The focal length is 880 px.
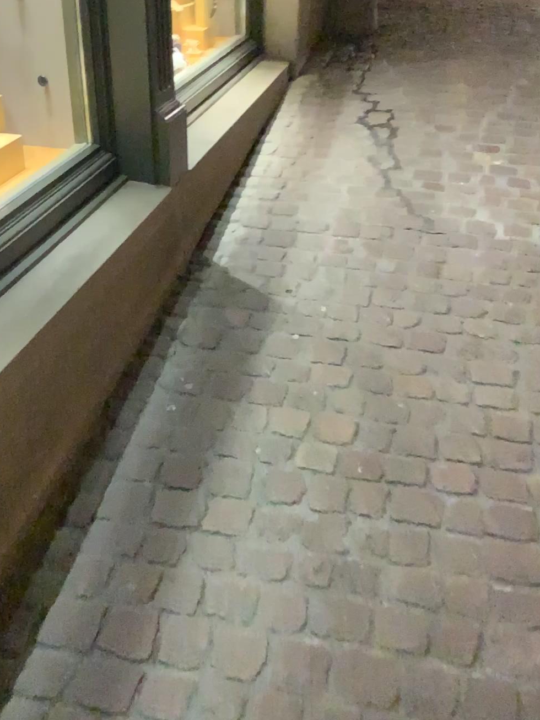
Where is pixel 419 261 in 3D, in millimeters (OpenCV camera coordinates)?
(454, -299, 2651)

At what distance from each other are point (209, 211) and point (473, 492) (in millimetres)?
1391

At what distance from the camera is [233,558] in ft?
5.44

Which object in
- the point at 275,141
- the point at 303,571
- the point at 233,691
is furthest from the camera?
the point at 275,141

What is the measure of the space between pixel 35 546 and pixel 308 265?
126cm

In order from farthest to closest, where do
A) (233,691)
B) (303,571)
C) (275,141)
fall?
1. (275,141)
2. (303,571)
3. (233,691)

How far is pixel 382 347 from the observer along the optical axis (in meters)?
2.24

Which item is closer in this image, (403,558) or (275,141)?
(403,558)

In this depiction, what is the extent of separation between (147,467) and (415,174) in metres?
1.80

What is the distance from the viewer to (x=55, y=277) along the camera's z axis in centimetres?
185

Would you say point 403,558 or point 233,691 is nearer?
point 233,691

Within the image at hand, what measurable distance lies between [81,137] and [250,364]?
30.6 inches

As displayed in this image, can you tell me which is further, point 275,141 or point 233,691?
point 275,141

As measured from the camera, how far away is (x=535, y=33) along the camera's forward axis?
16.3 ft

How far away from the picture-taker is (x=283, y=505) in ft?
5.83

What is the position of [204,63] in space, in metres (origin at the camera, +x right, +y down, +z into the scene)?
(-0.25, -1.16, 3.42)

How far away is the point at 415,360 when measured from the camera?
2198 mm

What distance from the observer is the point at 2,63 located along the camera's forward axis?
7.84 ft

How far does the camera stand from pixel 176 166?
2.46 metres

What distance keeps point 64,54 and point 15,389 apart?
3.69 ft

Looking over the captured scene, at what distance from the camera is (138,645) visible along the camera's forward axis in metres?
1.49

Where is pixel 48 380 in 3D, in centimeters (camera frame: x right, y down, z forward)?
(-44, 4, 174)

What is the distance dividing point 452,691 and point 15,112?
6.17 ft
